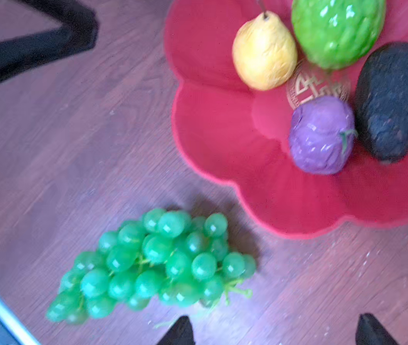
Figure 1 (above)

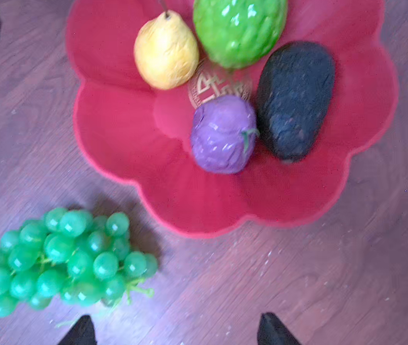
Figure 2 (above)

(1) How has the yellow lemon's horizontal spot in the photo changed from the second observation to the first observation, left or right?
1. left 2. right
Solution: 2
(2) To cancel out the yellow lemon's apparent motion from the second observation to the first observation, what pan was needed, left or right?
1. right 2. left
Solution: 1
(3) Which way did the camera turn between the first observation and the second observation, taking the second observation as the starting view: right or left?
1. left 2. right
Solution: 1
